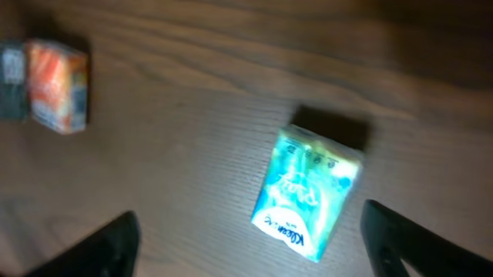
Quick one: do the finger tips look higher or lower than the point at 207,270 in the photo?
higher

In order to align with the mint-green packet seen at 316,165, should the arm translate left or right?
right

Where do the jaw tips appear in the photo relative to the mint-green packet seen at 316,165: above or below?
below

